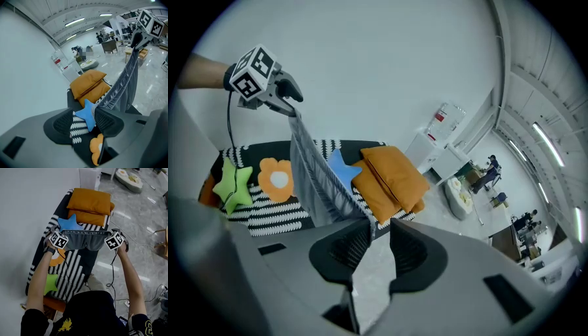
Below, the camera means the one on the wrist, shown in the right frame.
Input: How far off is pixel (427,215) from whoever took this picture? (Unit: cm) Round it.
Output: 153 cm
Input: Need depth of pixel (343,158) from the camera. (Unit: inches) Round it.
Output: 32 in
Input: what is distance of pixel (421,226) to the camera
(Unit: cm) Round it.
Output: 8 cm
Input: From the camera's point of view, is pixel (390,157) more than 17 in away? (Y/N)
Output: Y
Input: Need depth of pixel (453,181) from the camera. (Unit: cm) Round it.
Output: 217 cm
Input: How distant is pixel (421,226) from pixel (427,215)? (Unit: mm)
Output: 1824 mm
